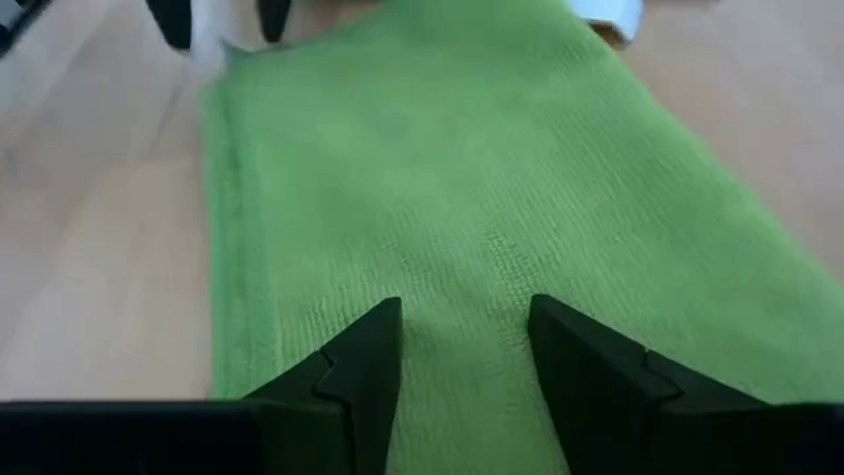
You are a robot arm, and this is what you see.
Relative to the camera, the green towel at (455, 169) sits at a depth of 14.0 centimetres.
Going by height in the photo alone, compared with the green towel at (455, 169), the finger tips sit lower.
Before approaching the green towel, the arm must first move 0.0 centimetres left and 2.8 centimetres up.
